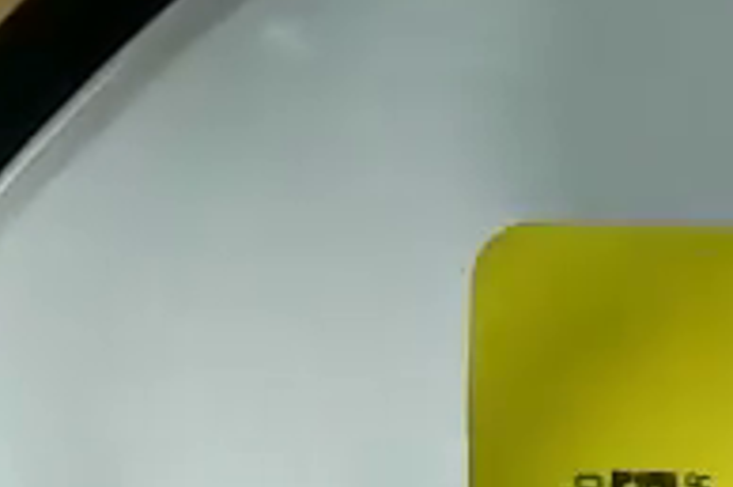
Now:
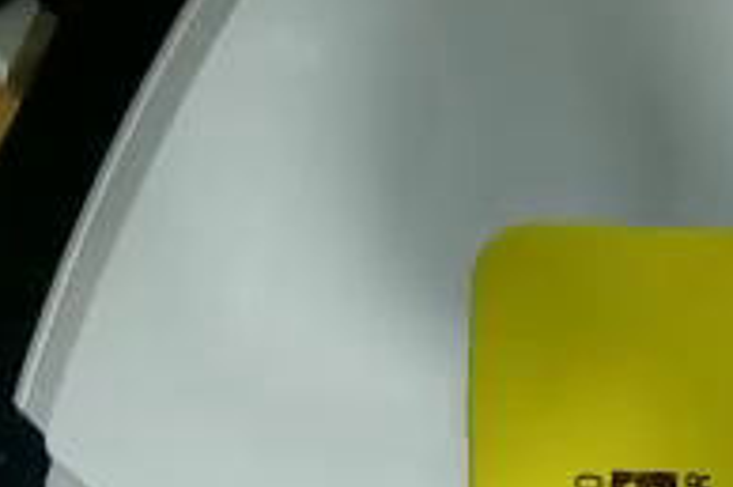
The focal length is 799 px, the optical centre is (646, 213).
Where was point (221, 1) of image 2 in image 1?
out of view
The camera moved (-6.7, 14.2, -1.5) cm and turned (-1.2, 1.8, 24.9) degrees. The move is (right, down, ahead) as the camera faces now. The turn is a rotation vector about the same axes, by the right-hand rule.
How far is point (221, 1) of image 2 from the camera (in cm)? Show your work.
Match in image 1: out of view, so can't triangulate
Estimated depth ≈ 19.5 cm
